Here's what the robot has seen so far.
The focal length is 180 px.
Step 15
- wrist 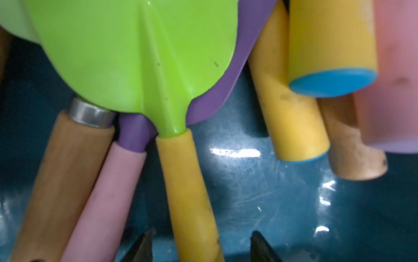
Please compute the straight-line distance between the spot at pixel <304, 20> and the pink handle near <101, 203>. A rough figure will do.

Roughly 4 inches

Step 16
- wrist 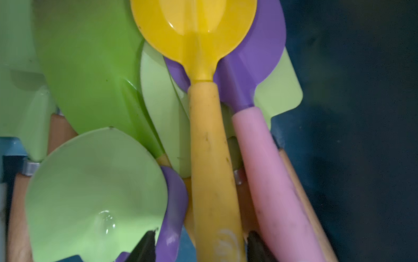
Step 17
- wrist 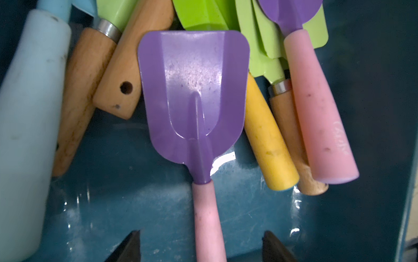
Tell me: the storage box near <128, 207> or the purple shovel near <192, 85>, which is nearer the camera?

The purple shovel

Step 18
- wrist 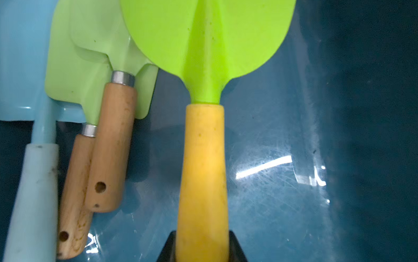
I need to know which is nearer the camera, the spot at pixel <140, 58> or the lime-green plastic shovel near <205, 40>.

The lime-green plastic shovel near <205, 40>

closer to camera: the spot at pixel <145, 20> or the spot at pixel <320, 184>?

The spot at pixel <145, 20>

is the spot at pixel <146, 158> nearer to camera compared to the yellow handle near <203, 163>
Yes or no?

No

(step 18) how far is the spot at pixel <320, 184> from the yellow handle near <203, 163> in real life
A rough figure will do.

Roughly 5 inches

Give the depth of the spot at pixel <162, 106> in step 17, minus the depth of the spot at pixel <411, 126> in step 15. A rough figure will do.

2 inches

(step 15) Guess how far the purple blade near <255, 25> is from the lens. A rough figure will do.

Roughly 3 inches

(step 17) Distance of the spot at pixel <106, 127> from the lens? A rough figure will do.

Roughly 5 inches

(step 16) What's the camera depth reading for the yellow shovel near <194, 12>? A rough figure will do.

Roughly 4 inches

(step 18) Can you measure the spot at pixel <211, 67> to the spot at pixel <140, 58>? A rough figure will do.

Roughly 3 inches

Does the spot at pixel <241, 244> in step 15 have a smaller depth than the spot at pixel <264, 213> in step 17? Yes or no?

Yes

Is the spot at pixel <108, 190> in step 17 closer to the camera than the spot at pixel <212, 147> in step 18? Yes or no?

No

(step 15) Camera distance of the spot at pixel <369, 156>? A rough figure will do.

Roughly 3 inches

